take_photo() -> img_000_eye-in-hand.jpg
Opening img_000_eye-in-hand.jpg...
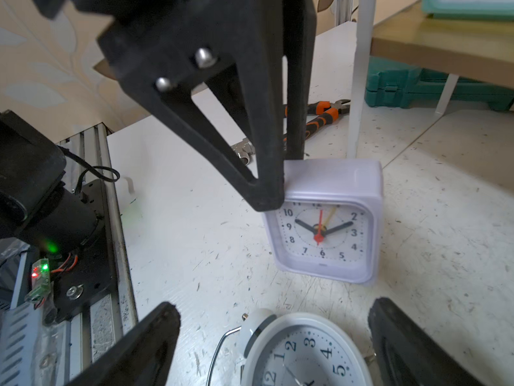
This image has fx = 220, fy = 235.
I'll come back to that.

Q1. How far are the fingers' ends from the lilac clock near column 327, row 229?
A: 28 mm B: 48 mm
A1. B

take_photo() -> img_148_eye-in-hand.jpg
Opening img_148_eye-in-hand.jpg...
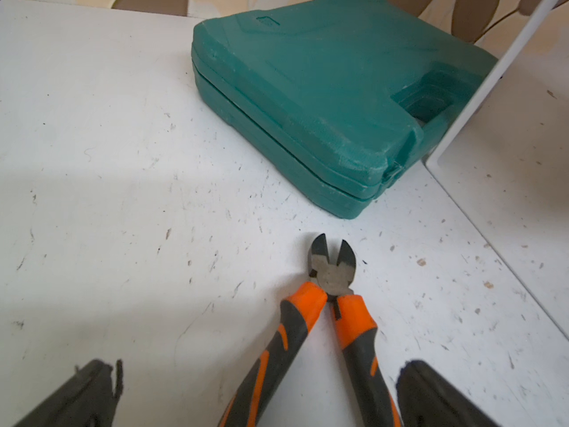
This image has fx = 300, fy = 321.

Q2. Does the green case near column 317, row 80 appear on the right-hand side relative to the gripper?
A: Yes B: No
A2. A

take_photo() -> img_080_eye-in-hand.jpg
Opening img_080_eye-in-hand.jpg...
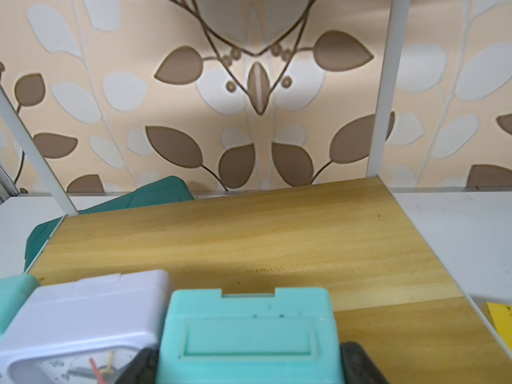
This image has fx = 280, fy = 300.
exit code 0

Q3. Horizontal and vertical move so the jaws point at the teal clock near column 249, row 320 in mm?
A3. right: 1 mm / up: 14 mm

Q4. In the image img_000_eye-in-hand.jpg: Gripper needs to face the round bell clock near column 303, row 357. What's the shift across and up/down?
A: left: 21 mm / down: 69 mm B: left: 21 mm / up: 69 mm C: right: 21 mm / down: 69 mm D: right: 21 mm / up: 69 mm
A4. C

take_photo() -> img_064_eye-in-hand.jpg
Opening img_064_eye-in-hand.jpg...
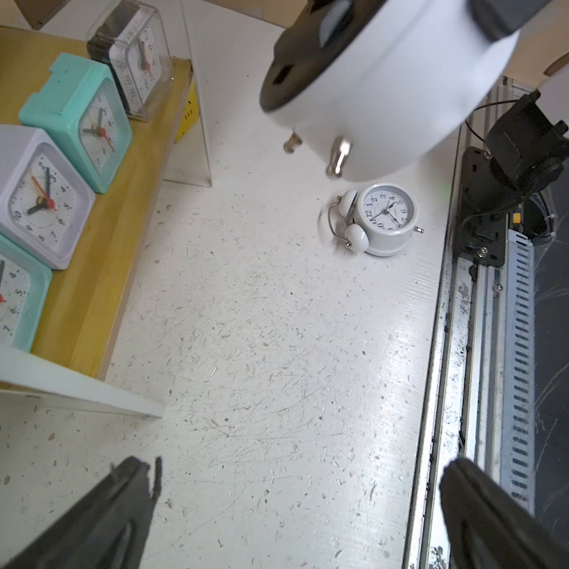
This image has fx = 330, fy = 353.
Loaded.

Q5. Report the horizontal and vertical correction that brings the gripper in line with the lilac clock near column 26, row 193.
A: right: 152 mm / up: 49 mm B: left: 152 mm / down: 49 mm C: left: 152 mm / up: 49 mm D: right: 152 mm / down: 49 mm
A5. C

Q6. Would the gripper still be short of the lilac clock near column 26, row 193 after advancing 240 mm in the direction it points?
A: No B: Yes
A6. A

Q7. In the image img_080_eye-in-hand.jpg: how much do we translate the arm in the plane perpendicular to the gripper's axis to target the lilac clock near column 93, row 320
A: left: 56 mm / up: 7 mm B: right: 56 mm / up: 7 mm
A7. A

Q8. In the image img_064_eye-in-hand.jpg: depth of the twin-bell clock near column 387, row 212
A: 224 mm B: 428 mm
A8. B

